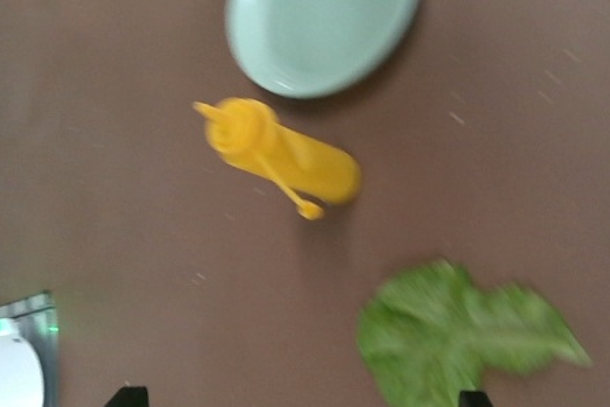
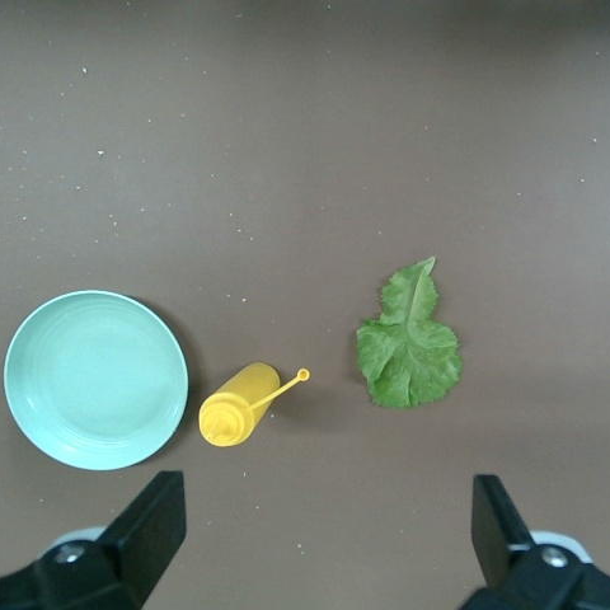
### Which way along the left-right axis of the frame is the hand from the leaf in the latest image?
left

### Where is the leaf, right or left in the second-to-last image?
right

